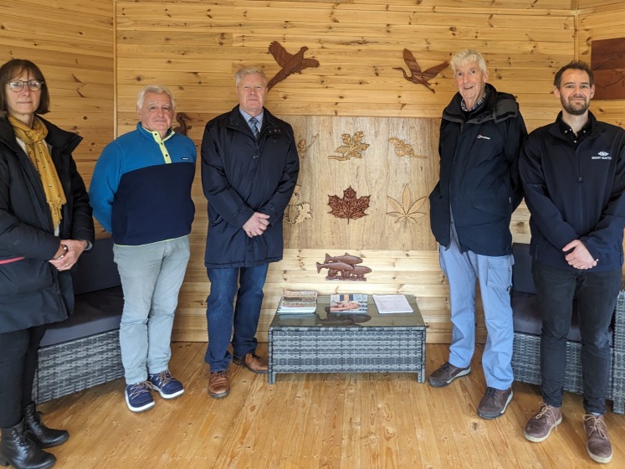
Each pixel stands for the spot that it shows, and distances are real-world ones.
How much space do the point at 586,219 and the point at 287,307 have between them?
1750 mm

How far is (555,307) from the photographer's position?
7.53ft

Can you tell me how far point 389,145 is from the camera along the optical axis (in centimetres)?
347

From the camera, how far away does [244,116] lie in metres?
2.84

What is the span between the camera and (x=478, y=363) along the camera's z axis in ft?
10.5

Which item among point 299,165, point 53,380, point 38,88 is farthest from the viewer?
point 299,165

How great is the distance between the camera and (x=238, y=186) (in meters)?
2.80

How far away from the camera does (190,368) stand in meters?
3.12

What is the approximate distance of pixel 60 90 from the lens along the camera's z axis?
3.21 metres

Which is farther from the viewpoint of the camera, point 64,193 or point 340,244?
point 340,244

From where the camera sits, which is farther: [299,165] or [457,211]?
[299,165]

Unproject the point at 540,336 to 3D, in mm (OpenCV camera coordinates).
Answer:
(1264, 565, 2719)

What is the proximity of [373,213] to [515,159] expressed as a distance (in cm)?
119

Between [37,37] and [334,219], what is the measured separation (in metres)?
2.30

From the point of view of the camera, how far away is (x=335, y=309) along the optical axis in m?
3.15

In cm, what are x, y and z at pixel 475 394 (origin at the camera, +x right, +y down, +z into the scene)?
(93, 91, 279)

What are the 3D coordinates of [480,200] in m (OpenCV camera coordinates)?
(0.88, -0.18, 2.55)

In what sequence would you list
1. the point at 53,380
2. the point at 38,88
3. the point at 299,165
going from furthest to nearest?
the point at 299,165, the point at 53,380, the point at 38,88

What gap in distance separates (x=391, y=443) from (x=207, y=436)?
888 millimetres

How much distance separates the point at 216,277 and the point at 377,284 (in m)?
1.27

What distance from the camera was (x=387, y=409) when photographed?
2.61 m

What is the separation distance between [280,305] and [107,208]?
1223 millimetres

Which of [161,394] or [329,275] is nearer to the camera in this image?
[161,394]
